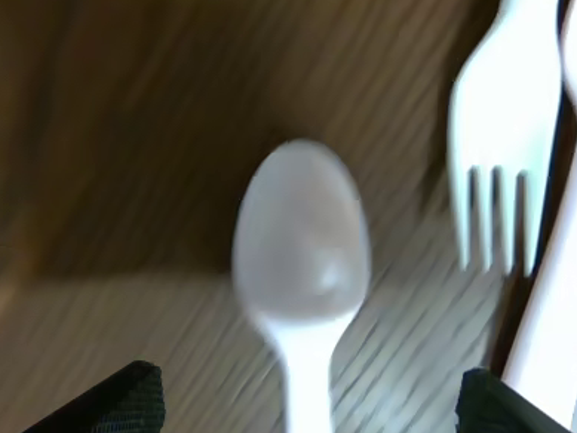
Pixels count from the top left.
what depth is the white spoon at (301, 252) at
around 12.7 cm

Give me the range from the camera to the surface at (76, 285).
around 13.1 cm

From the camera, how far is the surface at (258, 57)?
around 11.9 cm

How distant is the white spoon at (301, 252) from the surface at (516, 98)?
around 6.5 cm

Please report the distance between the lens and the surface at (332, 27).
around 11.7 cm

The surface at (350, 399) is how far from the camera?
around 13.3 cm

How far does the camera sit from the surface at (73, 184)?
around 12.6 cm

